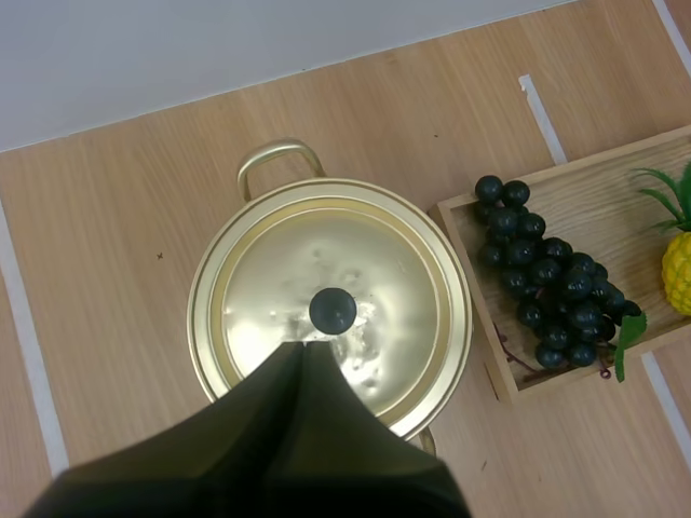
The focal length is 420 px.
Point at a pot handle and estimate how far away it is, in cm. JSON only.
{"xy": [276, 148], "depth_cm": 25.0}
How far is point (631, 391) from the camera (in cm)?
33.8
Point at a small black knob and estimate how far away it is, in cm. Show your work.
Position in the image: (332, 307)
Edges: (316, 327), (349, 294)
Apparent size = sqrt((349 - 316)^2 + (327 - 294)^2) = 47 px
True size: about 2.6 cm
Depth = focal length * true size / apparent size = 420 * 2.6 / 47 = 23.2 cm
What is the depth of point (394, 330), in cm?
25.8
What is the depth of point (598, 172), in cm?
35.8
